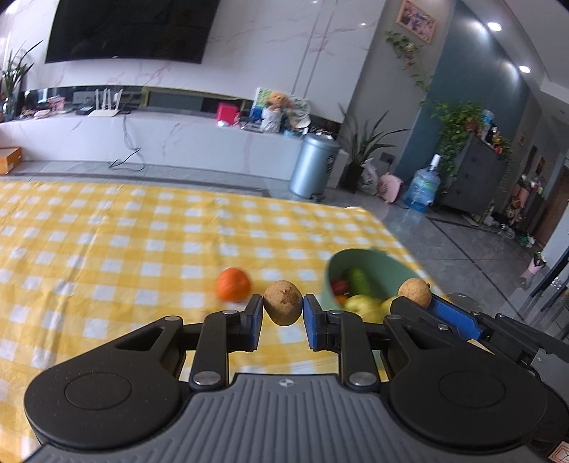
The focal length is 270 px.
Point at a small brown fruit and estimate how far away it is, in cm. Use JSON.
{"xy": [281, 298], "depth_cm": 14.5}
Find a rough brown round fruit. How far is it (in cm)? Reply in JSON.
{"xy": [415, 290], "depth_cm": 16.8}
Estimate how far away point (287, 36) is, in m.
1.501
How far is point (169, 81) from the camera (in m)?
1.480
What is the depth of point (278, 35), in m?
1.487
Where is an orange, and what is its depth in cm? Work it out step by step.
Pixel: (234, 285)
Opposite edges: (233, 267), (233, 302)
Size in the image = 302 − 267 = 35 px
Actual size ≈ 4.6 cm
Distance = focal length × actual size / size in the image = 270 × 4.6 / 35 = 35.5 cm
